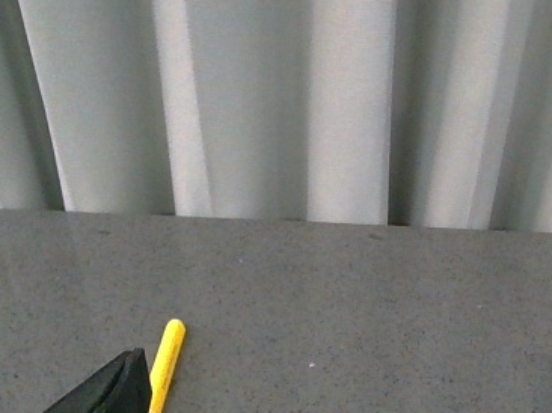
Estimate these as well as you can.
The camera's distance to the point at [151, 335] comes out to 50.1 cm.
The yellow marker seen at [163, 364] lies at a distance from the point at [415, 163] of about 35.4 cm.
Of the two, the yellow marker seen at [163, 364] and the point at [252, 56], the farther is the point at [252, 56].
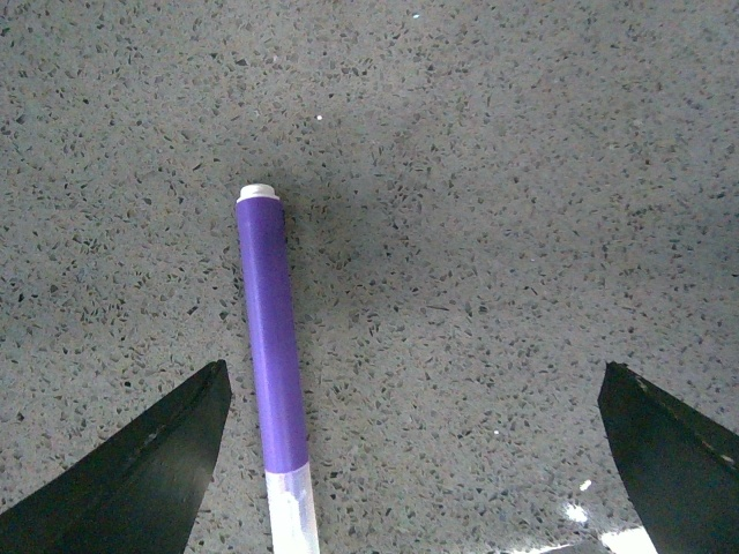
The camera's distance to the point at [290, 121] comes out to 17.2 cm.
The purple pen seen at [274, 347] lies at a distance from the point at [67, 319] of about 7.5 cm.
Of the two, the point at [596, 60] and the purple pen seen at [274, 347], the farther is the point at [596, 60].
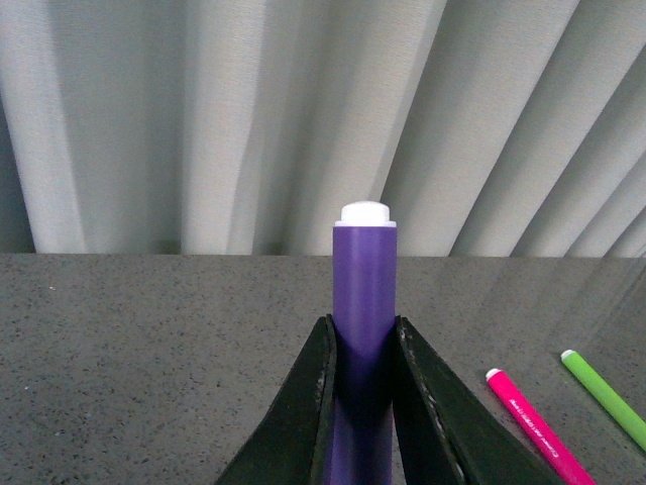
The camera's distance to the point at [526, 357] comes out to 39.6 cm.
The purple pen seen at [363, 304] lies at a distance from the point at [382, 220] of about 1.9 cm.
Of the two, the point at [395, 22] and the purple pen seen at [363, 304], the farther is the point at [395, 22].
